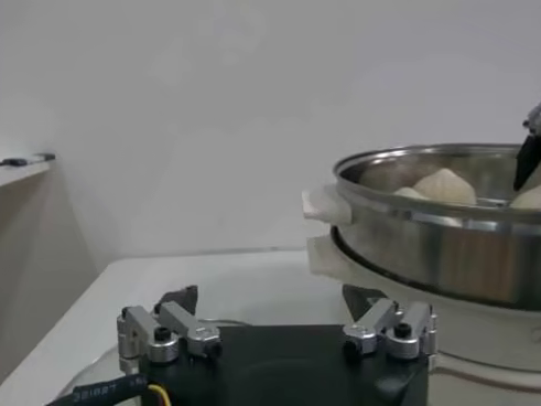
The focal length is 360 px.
please estimate depth for the point at (x=392, y=126)
[meters] Digits only.
Answer:
0.661
Which has the larger distance to the camera, the point at (x=325, y=296) or the point at (x=106, y=245)?
Answer:
point at (x=106, y=245)
If you stretched a string from the point at (x=461, y=284) straight to the point at (x=106, y=245), how long would it be in meters? Digits only.
Answer:
0.657
Give me the range from the camera to the point at (x=461, y=284). [meters] Digits only.
Answer:
0.269
What's the camera's distance to the point at (x=501, y=255) in meters? Digits only.
Answer:
0.251
Work out how far the point at (x=391, y=206) is from the camera's viewpoint. [meters] Digits only.
Answer:
0.290
Is the point at (x=239, y=88) at less than 1 meter from the camera? (yes/no)
Answer:
yes
how far away is the point at (x=501, y=255) from the point at (x=325, y=296)
[meters] Digits only.
Answer:
0.334
